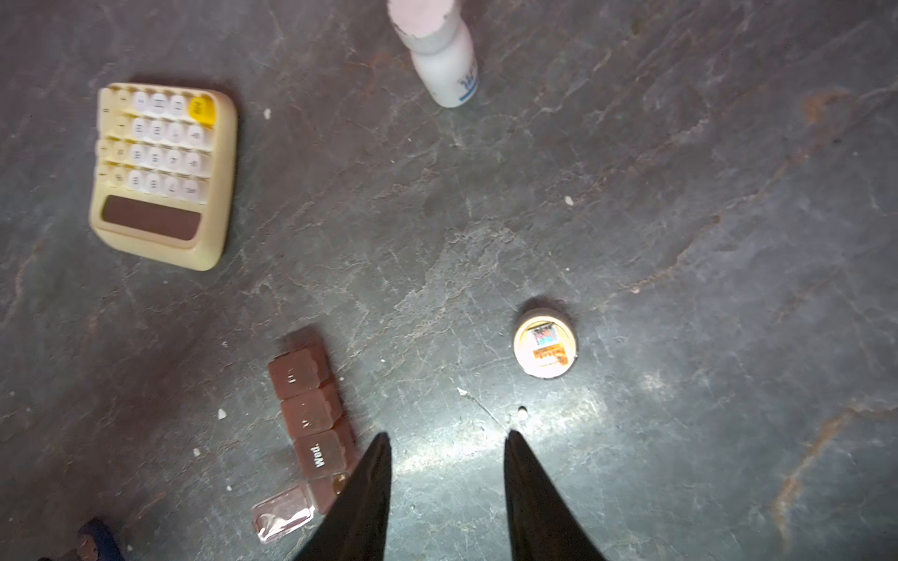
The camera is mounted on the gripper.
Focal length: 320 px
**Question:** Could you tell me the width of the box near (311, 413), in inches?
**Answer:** 1.1 inches.

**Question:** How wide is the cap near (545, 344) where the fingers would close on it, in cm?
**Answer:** 3.8 centimetres.

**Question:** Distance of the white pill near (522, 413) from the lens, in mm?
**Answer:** 212 millimetres.

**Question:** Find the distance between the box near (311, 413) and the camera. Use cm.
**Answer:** 22.7 centimetres.

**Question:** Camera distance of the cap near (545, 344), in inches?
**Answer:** 7.6 inches.

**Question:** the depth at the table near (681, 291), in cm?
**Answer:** 18.7 centimetres.

